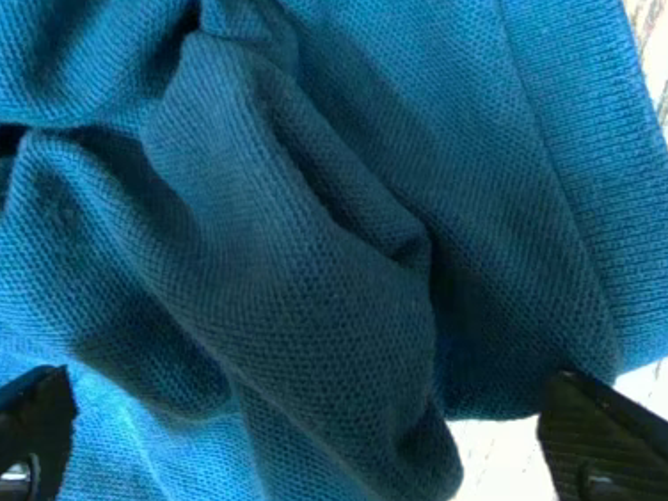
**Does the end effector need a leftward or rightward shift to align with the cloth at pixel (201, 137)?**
left

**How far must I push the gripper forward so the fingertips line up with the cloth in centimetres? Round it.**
approximately 2 cm

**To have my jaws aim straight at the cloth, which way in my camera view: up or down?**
up

